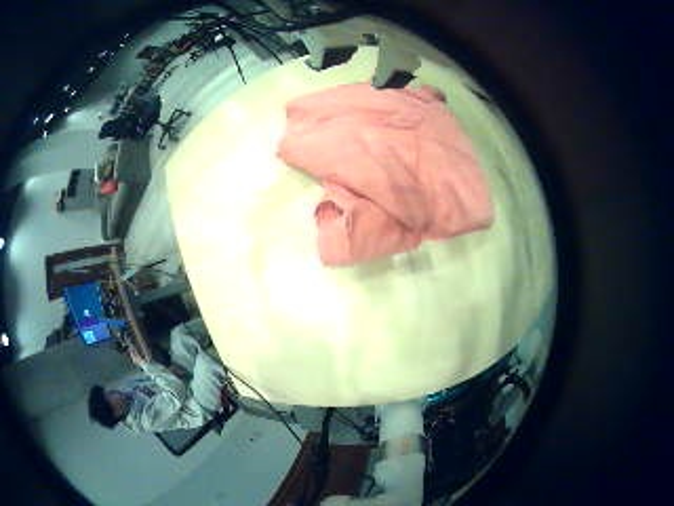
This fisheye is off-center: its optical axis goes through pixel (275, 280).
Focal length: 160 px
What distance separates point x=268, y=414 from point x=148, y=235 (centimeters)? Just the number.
296.8

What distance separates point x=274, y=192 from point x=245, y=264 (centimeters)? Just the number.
13.9

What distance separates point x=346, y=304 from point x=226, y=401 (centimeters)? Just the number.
132.0

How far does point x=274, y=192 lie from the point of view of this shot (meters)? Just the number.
0.239

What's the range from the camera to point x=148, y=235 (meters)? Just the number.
1.968

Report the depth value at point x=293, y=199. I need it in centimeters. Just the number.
22.8

